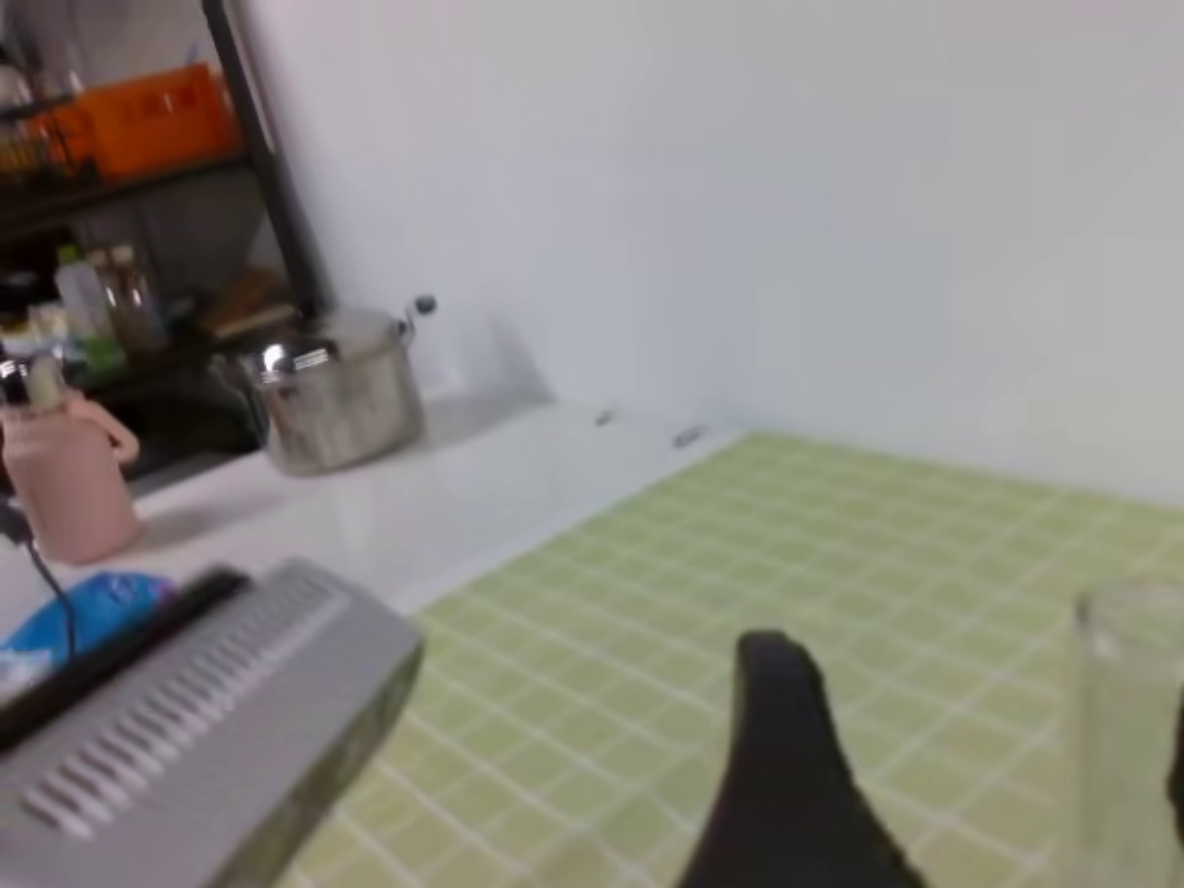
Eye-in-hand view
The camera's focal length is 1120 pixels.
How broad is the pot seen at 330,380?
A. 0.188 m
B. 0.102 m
A
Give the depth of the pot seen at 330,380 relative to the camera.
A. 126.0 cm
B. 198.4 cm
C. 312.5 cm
A
